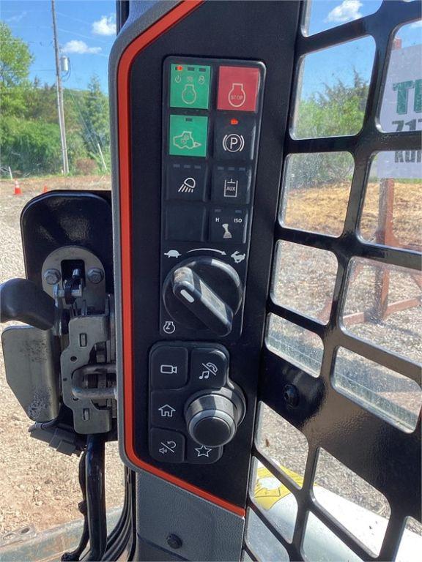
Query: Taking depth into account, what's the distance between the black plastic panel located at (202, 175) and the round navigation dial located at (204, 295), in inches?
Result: My estimate is 3.1 in.
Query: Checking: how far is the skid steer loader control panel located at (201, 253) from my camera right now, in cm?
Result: About 41.7 cm.
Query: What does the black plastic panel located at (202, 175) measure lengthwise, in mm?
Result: That's around 184 mm.
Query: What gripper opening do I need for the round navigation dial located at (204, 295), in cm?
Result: 5.2 cm or so.
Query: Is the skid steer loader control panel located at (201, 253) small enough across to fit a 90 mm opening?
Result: Yes.
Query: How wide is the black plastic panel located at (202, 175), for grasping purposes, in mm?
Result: Roughly 61 mm.
